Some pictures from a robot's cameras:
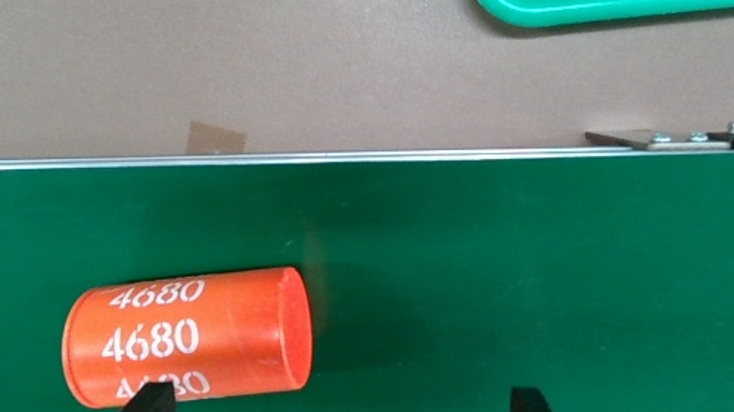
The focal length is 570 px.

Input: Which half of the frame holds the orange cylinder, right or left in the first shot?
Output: left
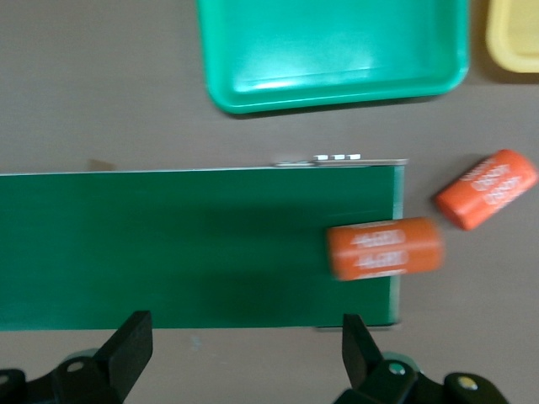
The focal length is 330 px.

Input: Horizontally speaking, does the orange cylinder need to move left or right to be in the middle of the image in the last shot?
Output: left
